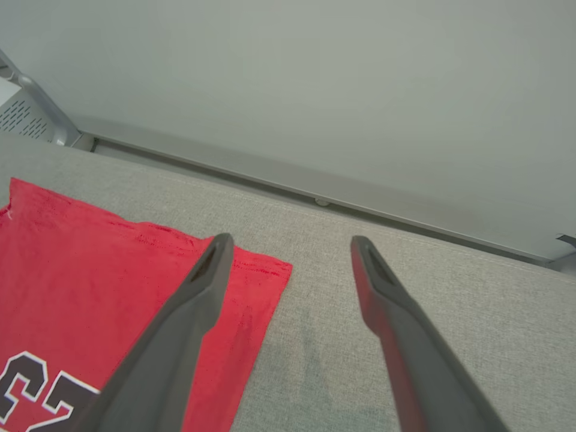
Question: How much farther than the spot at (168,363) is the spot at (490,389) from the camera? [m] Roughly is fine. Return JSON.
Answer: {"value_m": 0.18}

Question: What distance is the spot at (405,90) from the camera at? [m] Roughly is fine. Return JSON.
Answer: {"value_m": 0.35}

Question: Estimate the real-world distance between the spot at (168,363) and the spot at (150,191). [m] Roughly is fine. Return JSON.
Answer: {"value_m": 0.30}

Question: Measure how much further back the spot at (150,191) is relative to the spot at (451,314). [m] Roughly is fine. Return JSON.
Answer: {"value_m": 0.05}

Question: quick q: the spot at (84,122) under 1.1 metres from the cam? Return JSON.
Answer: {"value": true}

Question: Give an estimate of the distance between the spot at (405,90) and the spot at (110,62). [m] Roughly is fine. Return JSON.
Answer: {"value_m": 0.45}

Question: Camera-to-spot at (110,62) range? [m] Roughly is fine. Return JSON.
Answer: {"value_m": 0.46}

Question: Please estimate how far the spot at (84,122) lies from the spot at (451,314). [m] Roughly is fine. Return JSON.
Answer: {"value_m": 0.80}

